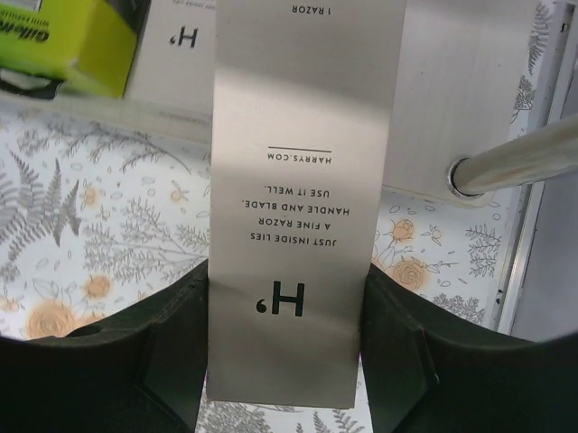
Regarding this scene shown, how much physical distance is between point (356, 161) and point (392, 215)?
210mm

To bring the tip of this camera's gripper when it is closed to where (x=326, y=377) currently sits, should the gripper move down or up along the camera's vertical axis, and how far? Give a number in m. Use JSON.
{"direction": "down", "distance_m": 0.037}

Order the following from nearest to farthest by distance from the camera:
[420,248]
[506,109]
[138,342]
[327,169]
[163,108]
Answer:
[138,342]
[327,169]
[163,108]
[506,109]
[420,248]

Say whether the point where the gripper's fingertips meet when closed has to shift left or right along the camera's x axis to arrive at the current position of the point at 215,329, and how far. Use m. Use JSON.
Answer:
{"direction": "left", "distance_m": 0.024}

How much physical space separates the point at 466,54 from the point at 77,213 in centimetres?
34.0

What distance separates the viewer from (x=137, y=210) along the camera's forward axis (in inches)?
12.38

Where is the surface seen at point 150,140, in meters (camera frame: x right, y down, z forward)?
(-0.124, -0.072, 0.316)

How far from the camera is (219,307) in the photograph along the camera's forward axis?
0.400 ft

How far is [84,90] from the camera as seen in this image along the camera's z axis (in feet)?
0.791

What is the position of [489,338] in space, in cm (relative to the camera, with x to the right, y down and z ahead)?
(3.8, 2.3, 6.7)

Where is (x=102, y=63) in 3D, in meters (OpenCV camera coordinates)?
(-0.116, -0.097, 0.217)

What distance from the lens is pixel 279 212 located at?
0.115m

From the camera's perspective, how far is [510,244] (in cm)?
32.5

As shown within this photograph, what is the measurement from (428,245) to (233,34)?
25.8cm

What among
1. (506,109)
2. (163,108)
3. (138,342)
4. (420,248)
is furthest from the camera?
(420,248)

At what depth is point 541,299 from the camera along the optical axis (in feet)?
1.021

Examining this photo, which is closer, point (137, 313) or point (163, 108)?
point (137, 313)

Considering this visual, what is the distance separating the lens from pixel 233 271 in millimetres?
119

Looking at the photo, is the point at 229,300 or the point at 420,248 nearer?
the point at 229,300

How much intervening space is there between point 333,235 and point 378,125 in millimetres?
37

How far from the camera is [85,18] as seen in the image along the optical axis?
19.9 cm

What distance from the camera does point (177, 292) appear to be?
0.103 m

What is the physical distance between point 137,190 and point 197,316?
0.239 meters

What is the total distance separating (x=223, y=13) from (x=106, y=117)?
7.28 inches

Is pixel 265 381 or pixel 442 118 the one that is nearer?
pixel 265 381

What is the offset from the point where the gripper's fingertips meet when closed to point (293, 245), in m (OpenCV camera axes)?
(0.003, -0.011, -0.032)

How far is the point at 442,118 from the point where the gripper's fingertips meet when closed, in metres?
0.170
